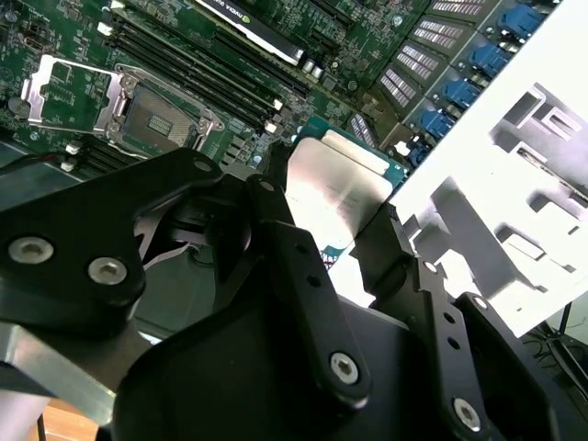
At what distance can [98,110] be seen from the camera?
323 millimetres

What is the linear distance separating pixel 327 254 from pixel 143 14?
0.820 ft

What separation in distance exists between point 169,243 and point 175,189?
0.02 metres

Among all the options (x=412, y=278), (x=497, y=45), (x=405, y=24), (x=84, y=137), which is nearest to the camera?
(x=412, y=278)

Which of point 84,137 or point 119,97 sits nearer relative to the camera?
point 119,97

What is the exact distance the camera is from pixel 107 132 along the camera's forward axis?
0.33 metres

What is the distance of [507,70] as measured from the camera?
16.0 centimetres

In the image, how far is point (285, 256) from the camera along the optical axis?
0.273 feet

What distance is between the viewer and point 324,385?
59mm

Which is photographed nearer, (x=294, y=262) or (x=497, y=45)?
(x=294, y=262)

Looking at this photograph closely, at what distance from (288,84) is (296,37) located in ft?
0.12

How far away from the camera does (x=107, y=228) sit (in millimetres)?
75

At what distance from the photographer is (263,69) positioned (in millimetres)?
302

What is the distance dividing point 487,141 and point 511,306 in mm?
161

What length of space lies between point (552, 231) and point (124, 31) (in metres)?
0.46

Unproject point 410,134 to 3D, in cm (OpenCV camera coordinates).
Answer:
(7.0, -5.1, 21.7)

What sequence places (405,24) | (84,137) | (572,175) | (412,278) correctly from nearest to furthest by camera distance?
(412,278), (405,24), (84,137), (572,175)

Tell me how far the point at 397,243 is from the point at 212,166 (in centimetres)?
6.9

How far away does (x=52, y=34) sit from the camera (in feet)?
0.96

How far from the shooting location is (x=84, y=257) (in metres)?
0.07

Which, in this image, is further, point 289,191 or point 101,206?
point 289,191

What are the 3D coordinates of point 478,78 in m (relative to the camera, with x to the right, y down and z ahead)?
(0.098, -0.075, 0.191)

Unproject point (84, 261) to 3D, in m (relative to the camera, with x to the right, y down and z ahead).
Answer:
(-0.038, 0.008, 0.065)
